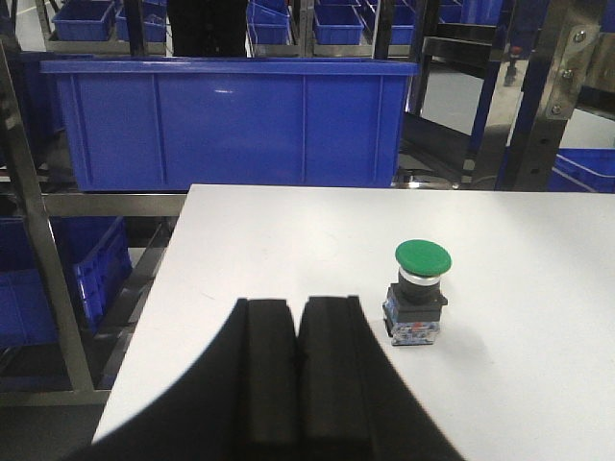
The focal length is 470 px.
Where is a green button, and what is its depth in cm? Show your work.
Location: (424, 258)
Endpoints: (396, 257), (450, 257)
Size in the image = 450 - 396 = 54 px
Physical size ≈ 3.6 cm
Distance from the camera = focal length * physical size / size in the image = 470 * 3.6 / 54 = 31.3 cm
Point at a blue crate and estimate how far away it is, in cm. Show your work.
Location: (209, 122)
Endpoints: (66, 124), (400, 121)
Size in the image = sqrt((400 - 66)^2 + (124 - 121)^2) = 334 px
Physical size ≈ 43.1 cm
Distance from the camera = focal length * physical size / size in the image = 470 * 43.1 / 334 = 60.6 cm
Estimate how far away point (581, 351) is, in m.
0.346
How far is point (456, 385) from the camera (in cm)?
31.6
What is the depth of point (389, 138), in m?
0.626
